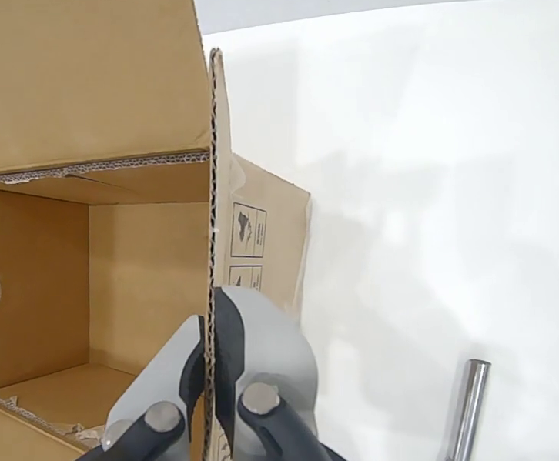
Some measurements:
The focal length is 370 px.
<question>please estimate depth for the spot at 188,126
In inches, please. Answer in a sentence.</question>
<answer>The distance between the lens and the spot at 188,126 is 8.4 inches.</answer>
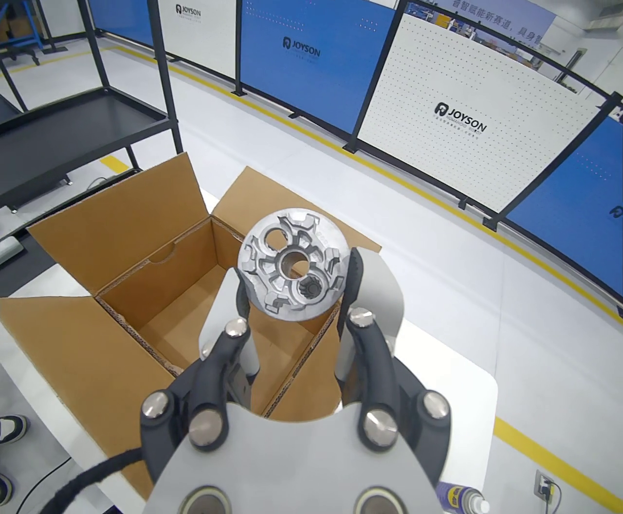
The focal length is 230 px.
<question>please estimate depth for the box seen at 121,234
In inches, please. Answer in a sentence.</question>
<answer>The distance between the lens and the box seen at 121,234 is 13.2 inches.</answer>
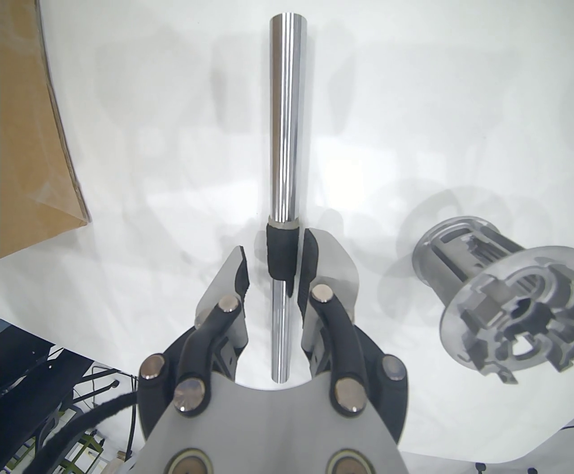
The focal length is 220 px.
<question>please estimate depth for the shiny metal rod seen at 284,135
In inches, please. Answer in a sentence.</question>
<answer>The distance between the lens and the shiny metal rod seen at 284,135 is 4.0 inches.</answer>
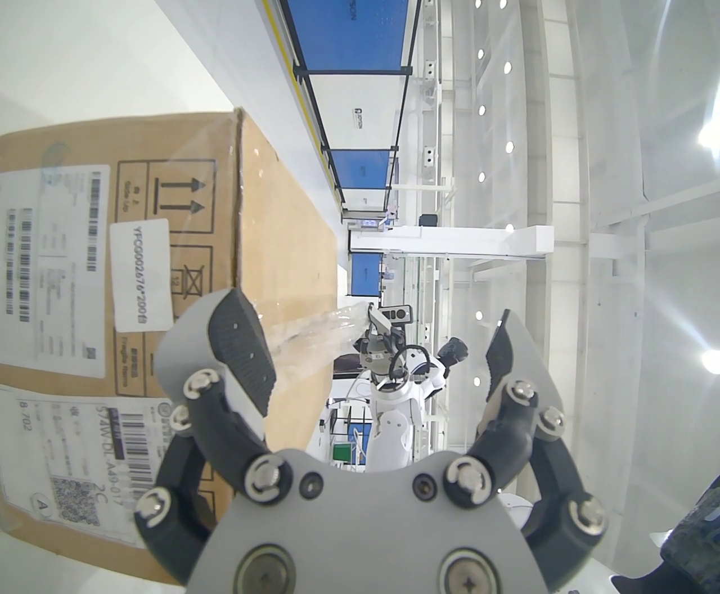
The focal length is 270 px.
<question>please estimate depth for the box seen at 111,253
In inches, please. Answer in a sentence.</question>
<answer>The distance between the lens and the box seen at 111,253 is 4.6 inches.</answer>
